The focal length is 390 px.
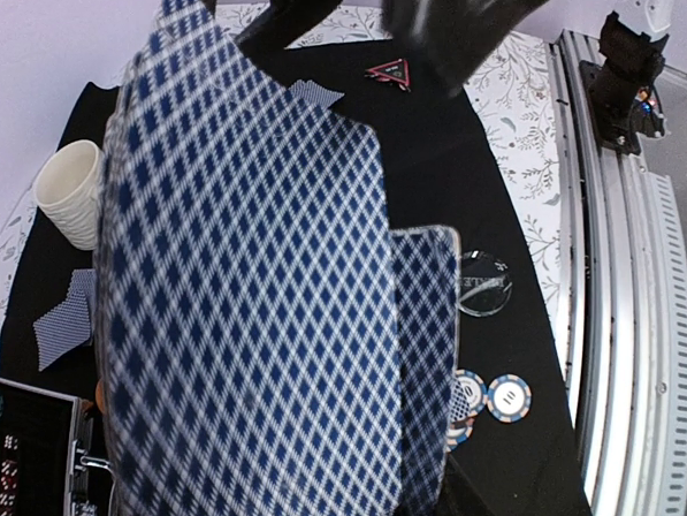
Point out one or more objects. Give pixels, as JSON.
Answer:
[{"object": "cream mug", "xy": [70, 195]}]

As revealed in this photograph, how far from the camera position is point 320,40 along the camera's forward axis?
0.542m

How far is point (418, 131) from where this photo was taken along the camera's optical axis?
43.2 cm

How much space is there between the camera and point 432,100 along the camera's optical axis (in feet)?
1.501

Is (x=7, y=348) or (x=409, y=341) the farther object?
(x=7, y=348)

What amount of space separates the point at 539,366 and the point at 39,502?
1.575 feet

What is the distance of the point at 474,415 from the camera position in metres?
0.280

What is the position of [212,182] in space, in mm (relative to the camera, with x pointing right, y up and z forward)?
(-18, 10, 50)

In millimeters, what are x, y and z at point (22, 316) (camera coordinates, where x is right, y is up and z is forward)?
(-375, -68, 349)

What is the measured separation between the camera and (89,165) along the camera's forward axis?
0.360 meters

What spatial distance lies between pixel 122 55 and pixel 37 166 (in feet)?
0.833

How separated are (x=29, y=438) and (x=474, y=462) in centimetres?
41.1

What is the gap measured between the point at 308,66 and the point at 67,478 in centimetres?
56.3

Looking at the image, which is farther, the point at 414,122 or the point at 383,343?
the point at 414,122

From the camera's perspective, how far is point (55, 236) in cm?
39.9

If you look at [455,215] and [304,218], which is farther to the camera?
[455,215]

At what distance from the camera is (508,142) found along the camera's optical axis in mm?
421

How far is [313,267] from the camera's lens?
0.203 feet
